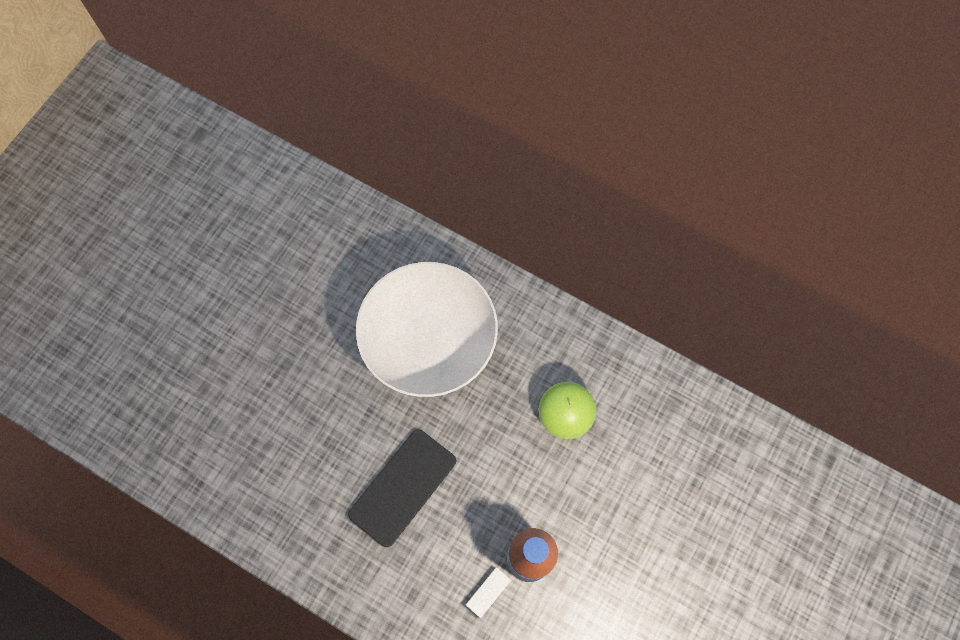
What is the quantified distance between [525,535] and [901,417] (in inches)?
49.07

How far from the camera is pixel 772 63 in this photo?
2.280 metres

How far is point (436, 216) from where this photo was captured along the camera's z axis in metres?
2.145

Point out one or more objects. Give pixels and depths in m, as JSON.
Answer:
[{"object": "bottle", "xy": [532, 555], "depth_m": 1.064}, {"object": "phone", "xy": [402, 488], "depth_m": 1.233}]

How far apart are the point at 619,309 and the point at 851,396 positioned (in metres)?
0.545

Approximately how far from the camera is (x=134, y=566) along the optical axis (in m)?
1.890

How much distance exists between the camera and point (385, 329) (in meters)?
1.300

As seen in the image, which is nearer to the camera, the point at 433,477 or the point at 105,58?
the point at 433,477

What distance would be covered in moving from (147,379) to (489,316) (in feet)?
1.631

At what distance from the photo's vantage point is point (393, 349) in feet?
4.258

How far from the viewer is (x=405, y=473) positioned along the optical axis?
4.067 feet

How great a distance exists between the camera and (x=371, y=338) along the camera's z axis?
1278mm

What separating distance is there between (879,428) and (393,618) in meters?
1.281

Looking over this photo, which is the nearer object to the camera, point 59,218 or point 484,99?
point 59,218

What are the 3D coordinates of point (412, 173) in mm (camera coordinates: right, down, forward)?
(-163, -354, 2181)

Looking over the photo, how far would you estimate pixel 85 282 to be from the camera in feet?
4.388

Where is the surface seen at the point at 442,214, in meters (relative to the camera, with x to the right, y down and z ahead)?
(-0.089, -0.251, 2.147)

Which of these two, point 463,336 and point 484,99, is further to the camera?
point 484,99
